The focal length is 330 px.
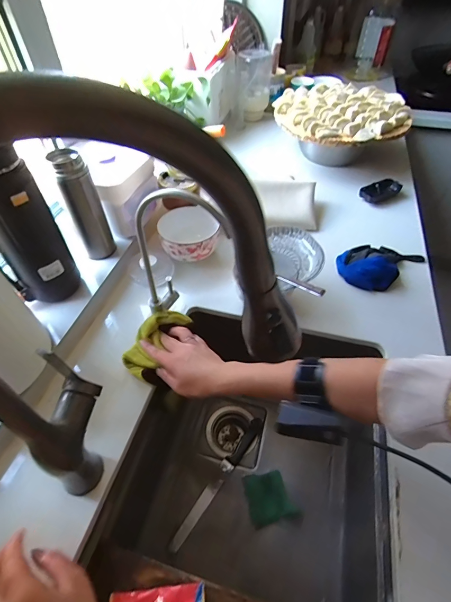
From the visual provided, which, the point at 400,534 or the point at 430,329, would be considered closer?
the point at 400,534

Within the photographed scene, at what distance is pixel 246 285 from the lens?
23.3 cm

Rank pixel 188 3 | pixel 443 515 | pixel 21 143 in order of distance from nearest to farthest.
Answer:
pixel 443 515 < pixel 21 143 < pixel 188 3

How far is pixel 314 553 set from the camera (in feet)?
2.523

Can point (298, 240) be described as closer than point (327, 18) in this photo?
Yes

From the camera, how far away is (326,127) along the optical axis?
801 mm

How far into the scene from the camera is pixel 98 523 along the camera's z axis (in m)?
0.402

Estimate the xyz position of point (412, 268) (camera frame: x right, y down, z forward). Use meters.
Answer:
(0.378, -0.066, 0.659)

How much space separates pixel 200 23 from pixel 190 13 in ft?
0.167

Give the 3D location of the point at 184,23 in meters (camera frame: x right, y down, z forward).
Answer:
(-0.138, -0.934, 1.098)

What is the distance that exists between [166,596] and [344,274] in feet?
1.836

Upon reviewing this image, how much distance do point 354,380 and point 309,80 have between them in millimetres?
1222

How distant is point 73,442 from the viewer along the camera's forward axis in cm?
35.1

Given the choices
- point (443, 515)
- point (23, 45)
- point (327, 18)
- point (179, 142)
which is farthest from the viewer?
point (327, 18)

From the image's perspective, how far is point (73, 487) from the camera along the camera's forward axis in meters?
0.398

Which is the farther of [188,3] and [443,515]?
[188,3]

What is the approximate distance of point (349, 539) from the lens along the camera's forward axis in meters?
0.535

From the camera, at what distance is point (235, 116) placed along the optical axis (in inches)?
43.65

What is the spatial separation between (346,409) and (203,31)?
4.069 ft

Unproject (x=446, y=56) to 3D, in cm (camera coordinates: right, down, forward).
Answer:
(100.6, -111.0, 148.6)

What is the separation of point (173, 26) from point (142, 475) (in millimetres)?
1372

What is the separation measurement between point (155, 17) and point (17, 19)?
2.755 feet

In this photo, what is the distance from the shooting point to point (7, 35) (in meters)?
0.519
